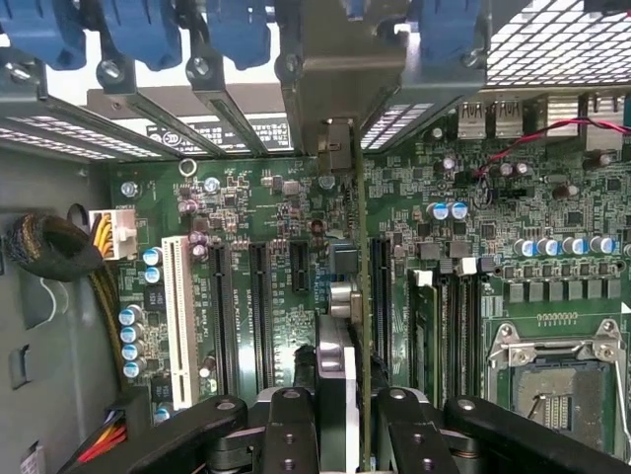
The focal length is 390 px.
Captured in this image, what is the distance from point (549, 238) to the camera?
20.2 cm

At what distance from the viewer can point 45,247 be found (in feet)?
0.458

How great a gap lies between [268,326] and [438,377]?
3.66 inches

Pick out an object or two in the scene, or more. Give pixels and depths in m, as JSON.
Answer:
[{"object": "blue latches", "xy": [236, 30], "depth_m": 0.076}, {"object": "motherboard", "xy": [267, 197], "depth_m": 0.197}, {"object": "CPU socket", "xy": [563, 385], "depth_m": 0.206}, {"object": "gpu", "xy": [338, 345], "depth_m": 0.119}]

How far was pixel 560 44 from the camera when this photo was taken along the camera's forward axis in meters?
0.118

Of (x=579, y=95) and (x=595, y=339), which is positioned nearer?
(x=579, y=95)

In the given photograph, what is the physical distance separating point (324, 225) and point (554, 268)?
0.123m

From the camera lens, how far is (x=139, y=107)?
10.1 cm

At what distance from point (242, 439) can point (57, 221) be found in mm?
120

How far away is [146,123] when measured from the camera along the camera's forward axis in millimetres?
122

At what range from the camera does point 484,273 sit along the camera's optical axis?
185 millimetres

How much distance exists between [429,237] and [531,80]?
0.083 m

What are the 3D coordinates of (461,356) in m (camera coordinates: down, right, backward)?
(0.061, 0.078, -0.204)

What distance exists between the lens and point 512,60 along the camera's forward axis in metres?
0.130

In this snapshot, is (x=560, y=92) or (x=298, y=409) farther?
(x=560, y=92)

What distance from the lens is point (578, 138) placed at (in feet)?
0.570

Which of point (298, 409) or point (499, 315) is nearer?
point (298, 409)

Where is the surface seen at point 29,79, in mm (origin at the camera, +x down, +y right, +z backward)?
(-36, -64, -86)
